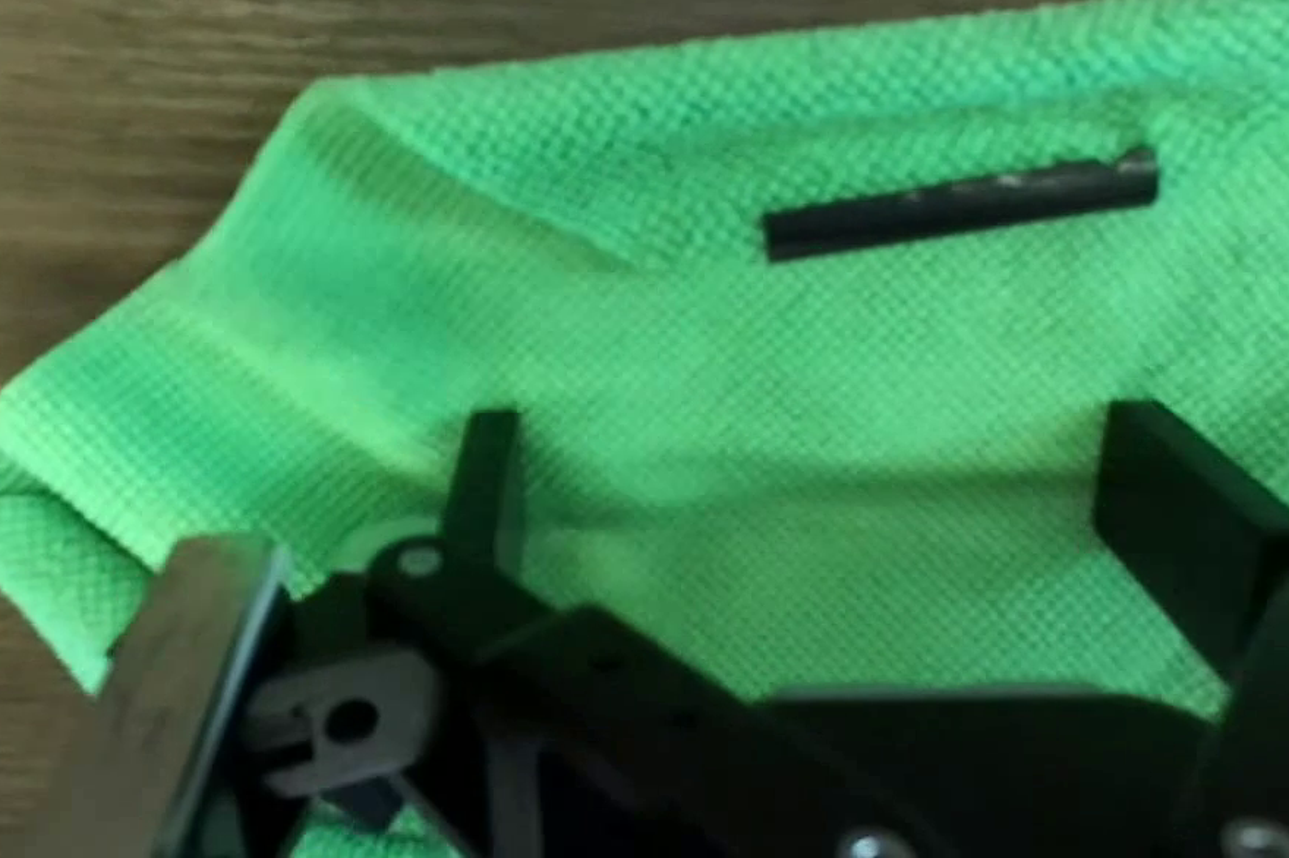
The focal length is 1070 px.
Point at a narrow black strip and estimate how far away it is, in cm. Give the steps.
Pixel: (960, 204)
Edges: (764, 243), (1160, 173)
Size in the image = √((1160 − 764)² + (243 − 173)²) = 402 px
Real size ≈ 5.4 cm
Depth = focal length × real size / size in the image = 1070 × 5.4 / 402 = 14.4 cm
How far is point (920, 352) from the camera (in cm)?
15.2
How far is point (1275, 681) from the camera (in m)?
0.088
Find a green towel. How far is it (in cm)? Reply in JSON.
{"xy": [781, 375], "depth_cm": 15.1}
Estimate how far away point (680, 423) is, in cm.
15.3
